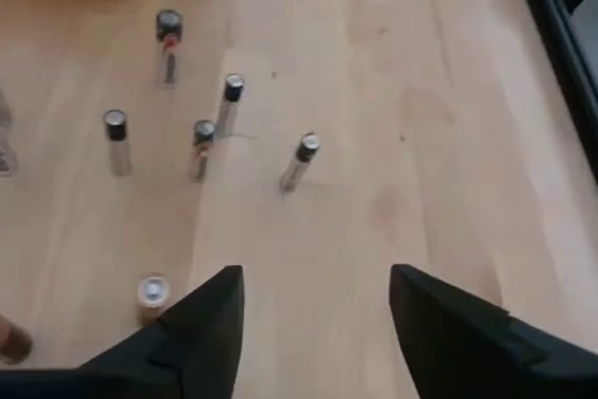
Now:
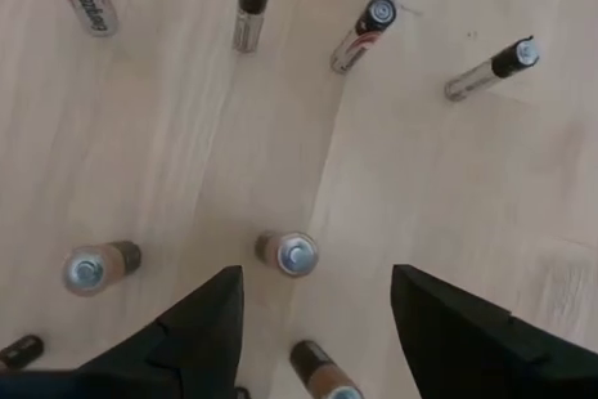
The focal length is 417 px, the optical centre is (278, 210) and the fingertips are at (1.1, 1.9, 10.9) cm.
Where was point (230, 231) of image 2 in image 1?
[116, 307]
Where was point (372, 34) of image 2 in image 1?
[204, 143]
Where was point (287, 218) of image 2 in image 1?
[165, 291]
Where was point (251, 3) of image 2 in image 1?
[115, 133]
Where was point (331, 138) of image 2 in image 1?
[195, 231]
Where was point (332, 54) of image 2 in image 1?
[189, 169]
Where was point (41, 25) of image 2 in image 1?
out of view
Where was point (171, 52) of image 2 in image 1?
[62, 181]
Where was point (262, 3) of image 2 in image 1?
[124, 133]
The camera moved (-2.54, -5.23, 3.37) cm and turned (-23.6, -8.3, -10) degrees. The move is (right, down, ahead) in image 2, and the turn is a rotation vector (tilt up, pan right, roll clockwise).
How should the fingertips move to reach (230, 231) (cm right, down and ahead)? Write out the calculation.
In image 1: (116, 307)
Lens distortion: small
With the camera's turn undone = (116, 307) rotated by (23.6, 8.3, 10) degrees = (184, 109)
Disparity in y = 109 - 231 = -122 px
Pixels from centre = 109 - 210 = -101 px
Depth = (focal length * move down - pixels from centre * move ahead) / disparity = (417 * (-5.23) - (-101) * 3.37) / (-122) = (-2180.91 - (-340.37)) / (-122) = -1840.54 / (-122) = 15.1 cm
Right of the camera = (x - centre x) * depth / focal length = (230 - 278) * 15.1 / 417 = -1.7 cm
Down from the camera = (y - centre y) * depth / focal length = (231 - 210) * 15.1 / 417 = 0.8 cm
Offset = (right, down, depth) - fingertips = (-1.7, 0.8, 15.1) - (1.1, 1.9, 10.9) = (-2.8, -1.1, 4.2) cm
Would the fingertips close on that exact spot? no
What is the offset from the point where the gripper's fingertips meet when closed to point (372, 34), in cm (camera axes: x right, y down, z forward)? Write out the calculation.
In image 1: (204, 143)
Lens distortion: small
With the camera's turn undone = (204, 143) rotated by (23.6, 8.3, 10) degrees = (290, -64)
Disparity in y = -64 - 34 = -98 px
Pixels from centre = -64 - 210 = -274 px
Depth = (focal length * move down - pixels from centre * move ahead) / disparity = (417 * (-5.23) - (-274) * 3.37) / (-98) = (-2180.91 - (-923.38)) / (-98) = -1257.53 / (-98) = 12.8 cm
Right of the camera = (x - centre x) * depth / focal length = (372 - 278) * 12.8 / 417 = 2.9 cm
Down from the camera = (y - centre y) * depth / focal length = (34 - 210) * 12.8 / 417 = -5.4 cm
Offset = (right, down, depth) - fingertips = (2.9, -5.4, 12.8) - (1.1, 1.9, 10.9) = (1.8, -7.3, 1.9) cm
Would the fingertips close on that exact spot? no
